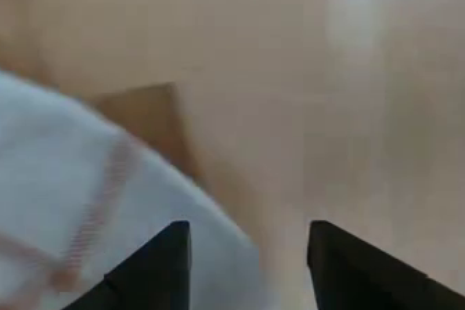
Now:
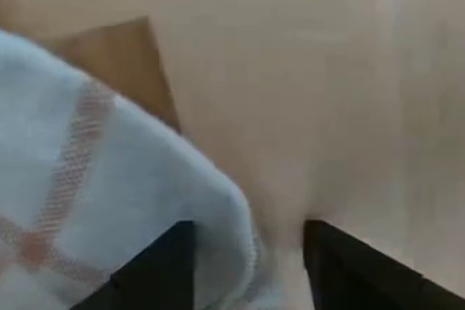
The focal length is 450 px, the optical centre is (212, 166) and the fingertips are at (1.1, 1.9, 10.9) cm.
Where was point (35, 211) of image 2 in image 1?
[64, 242]
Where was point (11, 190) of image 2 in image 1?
[45, 224]
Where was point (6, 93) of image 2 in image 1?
[46, 142]
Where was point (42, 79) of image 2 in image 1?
[78, 130]
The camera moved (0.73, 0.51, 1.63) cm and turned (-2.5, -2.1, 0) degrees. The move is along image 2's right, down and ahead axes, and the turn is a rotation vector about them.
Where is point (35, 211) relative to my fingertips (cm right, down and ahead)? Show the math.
Match in image 1: (64, 242)
Lens distortion: small
Corrected for the turn = (64, 242) rotated by (2.5, 2.1, 0) degrees = (83, 221)
Parallax in x = 83 - 35 = 48 px
Pixels from centre = 83 - 212 = -129 px
Depth = (focal length · move right - pixels from centre · move ahead) / parallax = (450 · 0.73 - (-129) · 1.63) / 48 = (328.5 - (-210.27)) / 48 = 538.77 / 48 = 11.2 cm
Right of the camera = (x - centre x) · depth / focal length = (35 - 212) · 11.2 / 450 = -4.4 cm
Down from the camera = (y - centre y) · depth / focal length = (211 - 166) · 11.2 / 450 = 1.1 cm
From the fingertips = (right, down, depth) - fingertips = (-4.4, 1.1, 11.2) - (1.1, 1.9, 10.9) = (-5.5, -0.8, 0.3) cm
Would the fingertips close on that exact spot? no
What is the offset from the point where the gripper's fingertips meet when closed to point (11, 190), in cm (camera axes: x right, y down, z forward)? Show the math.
Match in image 1: (45, 224)
Lens distortion: small
Corrected for the turn = (45, 224) rotated by (2.5, 2.1, 0) degrees = (64, 204)
Parallax in x = 64 - 11 = 53 px
Pixels from centre = 64 - 212 = -148 px
Depth = (focal length · move right - pixels from centre · move ahead) / parallax = (450 · 0.73 - (-148) · 1.63) / 53 = (328.5 - (-241.24)) / 53 = 569.74 / 53 = 10.7 cm
Right of the camera = (x - centre x) · depth / focal length = (11 - 212) · 10.7 / 450 = -4.8 cm
Down from the camera = (y - centre y) · depth / focal length = (190 - 166) · 10.7 / 450 = 0.6 cm
From the fingertips = (right, down, depth) - fingertips = (-4.8, 0.6, 10.7) - (1.1, 1.9, 10.9) = (-5.9, -1.3, -0.2) cm
Would the fingertips close on that exact spot? no
